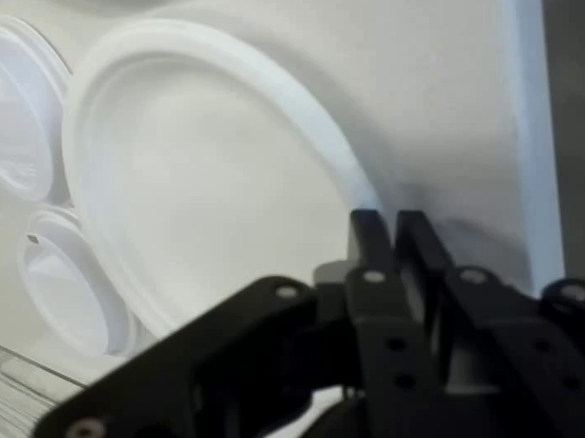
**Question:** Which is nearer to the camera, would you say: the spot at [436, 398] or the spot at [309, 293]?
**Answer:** spot at [436, 398]

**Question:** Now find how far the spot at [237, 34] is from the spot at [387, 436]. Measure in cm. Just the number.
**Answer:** 14.0

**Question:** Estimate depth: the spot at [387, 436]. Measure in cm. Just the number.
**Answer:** 7.6

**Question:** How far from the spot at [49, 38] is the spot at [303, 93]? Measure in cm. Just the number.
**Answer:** 13.4

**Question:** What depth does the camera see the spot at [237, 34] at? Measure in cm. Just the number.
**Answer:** 18.5

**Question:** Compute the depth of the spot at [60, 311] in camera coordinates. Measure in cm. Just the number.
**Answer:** 32.4

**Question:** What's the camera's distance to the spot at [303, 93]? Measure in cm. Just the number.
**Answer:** 17.1

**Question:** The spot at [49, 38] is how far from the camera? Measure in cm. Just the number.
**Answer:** 24.7

